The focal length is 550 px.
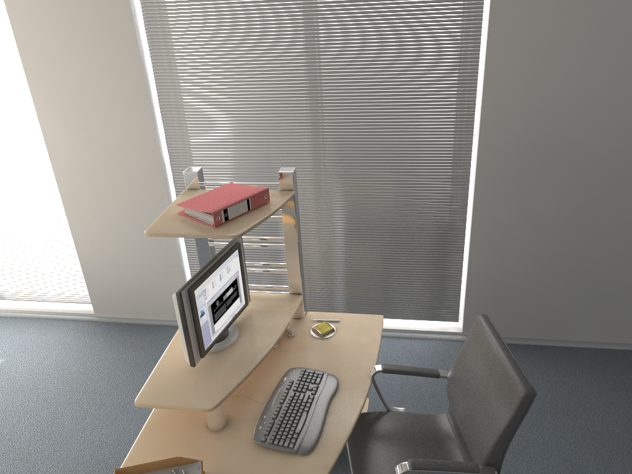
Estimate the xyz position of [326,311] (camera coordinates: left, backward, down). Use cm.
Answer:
(-7, -402, 55)

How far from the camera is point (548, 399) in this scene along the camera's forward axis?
10.8 ft

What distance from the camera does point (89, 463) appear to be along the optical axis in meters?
3.06

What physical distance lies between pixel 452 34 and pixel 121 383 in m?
2.98

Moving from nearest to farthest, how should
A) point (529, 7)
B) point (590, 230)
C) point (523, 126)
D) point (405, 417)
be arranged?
point (405, 417), point (529, 7), point (523, 126), point (590, 230)

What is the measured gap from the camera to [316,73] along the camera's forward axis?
3.23m

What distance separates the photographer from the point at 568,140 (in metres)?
3.12

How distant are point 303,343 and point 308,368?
0.19 metres

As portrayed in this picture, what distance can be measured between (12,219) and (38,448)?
5.76 ft

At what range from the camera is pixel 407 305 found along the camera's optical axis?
12.7ft

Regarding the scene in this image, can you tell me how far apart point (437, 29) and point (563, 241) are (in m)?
1.50

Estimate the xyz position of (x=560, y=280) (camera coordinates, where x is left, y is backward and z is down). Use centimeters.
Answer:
(-158, -353, 28)

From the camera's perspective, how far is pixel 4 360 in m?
3.92

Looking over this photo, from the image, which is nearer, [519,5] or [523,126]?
[519,5]

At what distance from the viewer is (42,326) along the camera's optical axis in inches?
168

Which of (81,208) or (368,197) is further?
(81,208)

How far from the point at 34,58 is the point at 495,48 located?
2751mm

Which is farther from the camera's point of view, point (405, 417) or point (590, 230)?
point (590, 230)

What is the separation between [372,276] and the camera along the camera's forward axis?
12.5 feet

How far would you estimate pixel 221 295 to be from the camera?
244 centimetres

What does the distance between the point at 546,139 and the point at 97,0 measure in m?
2.71

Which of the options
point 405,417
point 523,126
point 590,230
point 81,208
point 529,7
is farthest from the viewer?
point 81,208

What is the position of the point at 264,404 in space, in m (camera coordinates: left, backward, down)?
(0.22, -2.38, 0.73)
